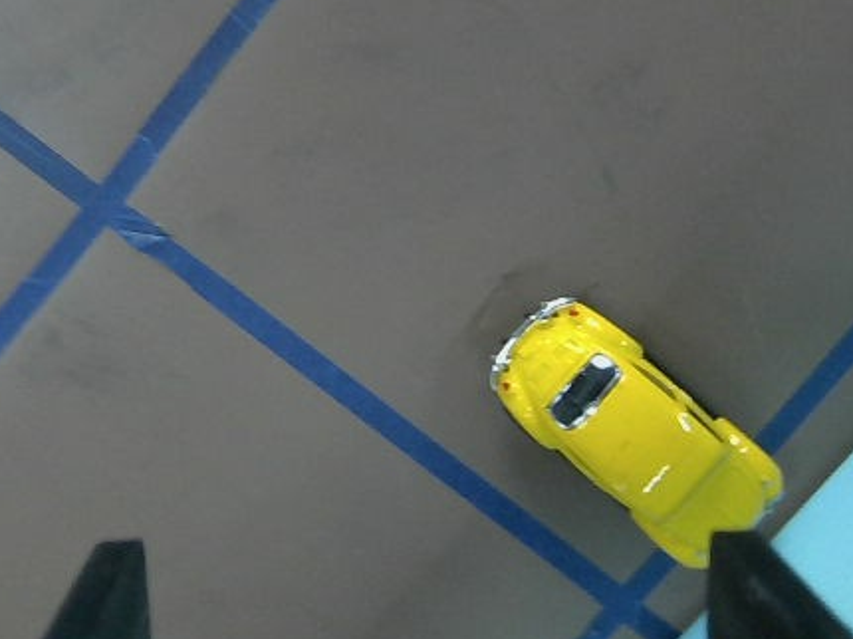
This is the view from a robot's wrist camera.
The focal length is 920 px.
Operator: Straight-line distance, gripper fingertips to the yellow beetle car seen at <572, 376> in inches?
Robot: 5.9
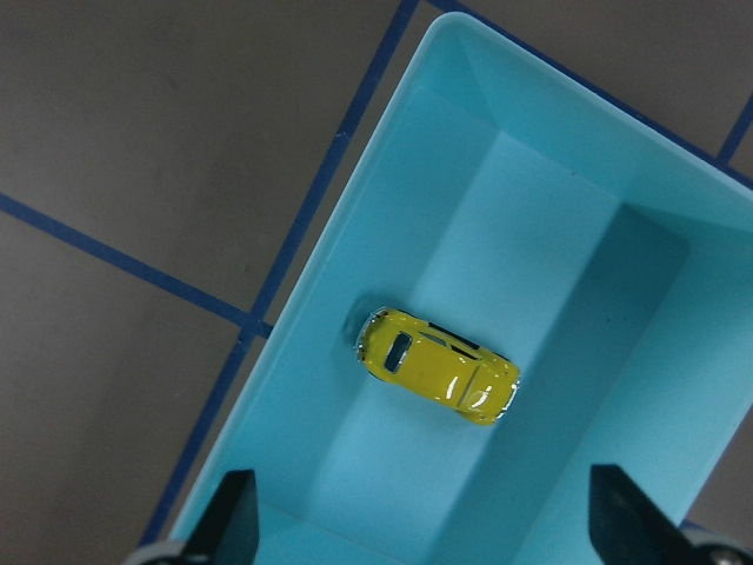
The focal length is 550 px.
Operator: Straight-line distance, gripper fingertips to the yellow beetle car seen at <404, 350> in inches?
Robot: 7.0
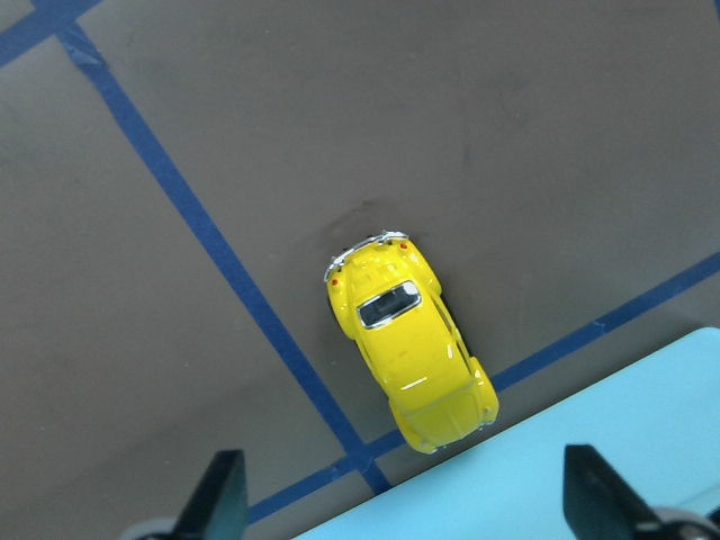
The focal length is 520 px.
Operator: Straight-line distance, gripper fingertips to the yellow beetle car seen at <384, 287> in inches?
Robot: 2.8
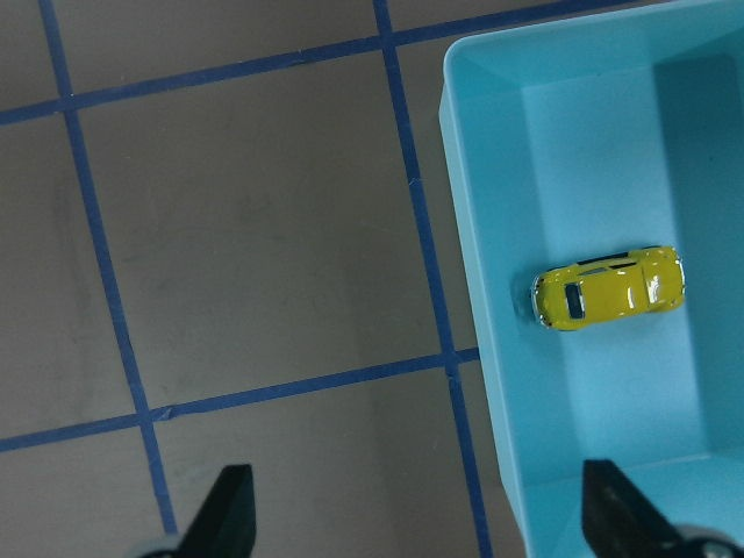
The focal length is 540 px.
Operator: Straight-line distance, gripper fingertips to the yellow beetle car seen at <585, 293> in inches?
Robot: 10.0
